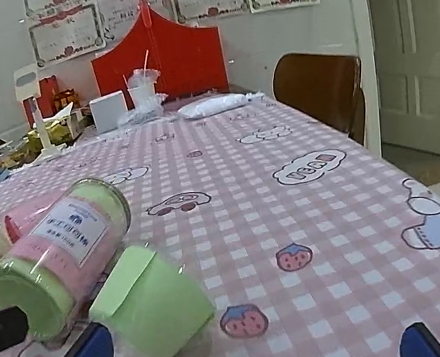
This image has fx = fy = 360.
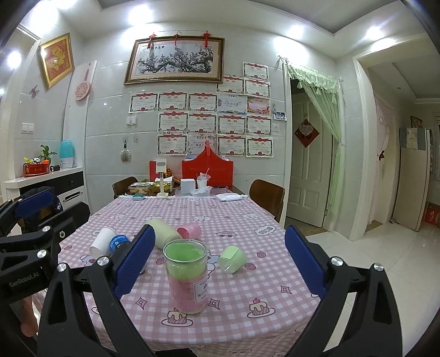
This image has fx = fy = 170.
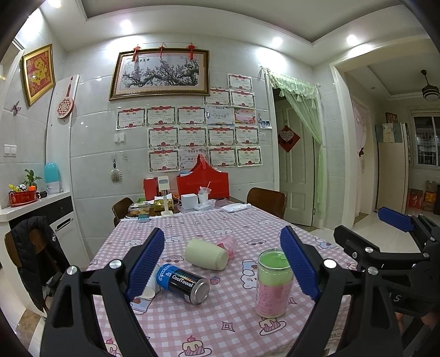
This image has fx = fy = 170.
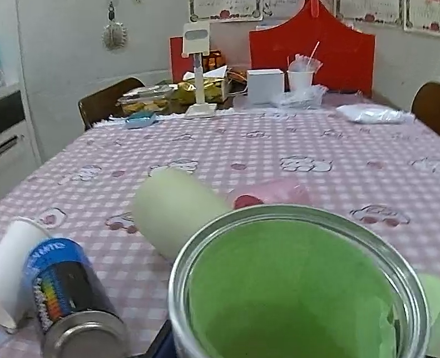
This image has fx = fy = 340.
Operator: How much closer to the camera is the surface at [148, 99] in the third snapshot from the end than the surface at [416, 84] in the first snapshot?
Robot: 61 centimetres
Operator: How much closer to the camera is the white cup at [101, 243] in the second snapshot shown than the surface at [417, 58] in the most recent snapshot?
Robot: 80 centimetres
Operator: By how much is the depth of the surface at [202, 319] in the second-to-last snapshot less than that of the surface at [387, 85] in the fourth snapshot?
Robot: 96 centimetres
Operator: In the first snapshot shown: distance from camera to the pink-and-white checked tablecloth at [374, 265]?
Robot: approx. 21 centimetres
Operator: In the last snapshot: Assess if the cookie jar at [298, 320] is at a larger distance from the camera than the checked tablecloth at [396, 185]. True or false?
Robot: false
